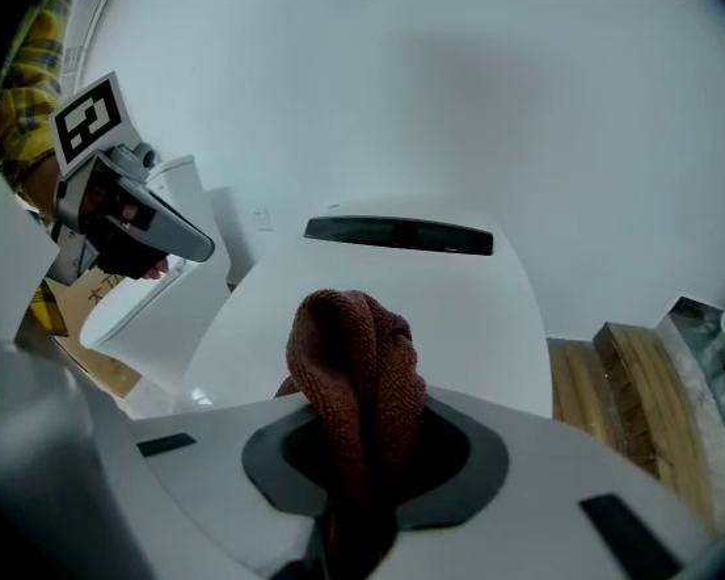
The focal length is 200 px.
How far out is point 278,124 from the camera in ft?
1.393

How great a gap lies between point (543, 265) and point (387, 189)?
18.67 inches

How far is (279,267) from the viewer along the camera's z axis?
11.11 inches

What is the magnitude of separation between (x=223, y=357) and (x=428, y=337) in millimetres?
222

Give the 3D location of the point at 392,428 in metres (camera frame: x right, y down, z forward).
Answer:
(0.012, 0.058, 0.073)

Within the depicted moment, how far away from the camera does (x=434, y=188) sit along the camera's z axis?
0.410 meters

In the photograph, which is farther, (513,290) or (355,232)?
(355,232)

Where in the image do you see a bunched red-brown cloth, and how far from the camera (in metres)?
(354, 362), 0.080 metres

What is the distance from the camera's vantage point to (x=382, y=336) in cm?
8.7

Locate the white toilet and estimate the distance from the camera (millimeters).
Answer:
(408,291), 218 millimeters

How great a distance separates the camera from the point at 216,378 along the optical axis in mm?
182

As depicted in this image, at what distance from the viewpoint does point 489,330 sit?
0.173 m

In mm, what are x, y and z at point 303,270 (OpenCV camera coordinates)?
(-81, -26, 268)

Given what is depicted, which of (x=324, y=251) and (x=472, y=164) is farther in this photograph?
(x=472, y=164)

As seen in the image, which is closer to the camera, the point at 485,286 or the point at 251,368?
the point at 251,368

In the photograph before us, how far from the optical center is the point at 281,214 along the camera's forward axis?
0.616 meters

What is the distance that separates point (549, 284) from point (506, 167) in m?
0.365

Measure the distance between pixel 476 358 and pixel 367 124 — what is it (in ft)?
1.638

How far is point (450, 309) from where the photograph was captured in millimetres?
196
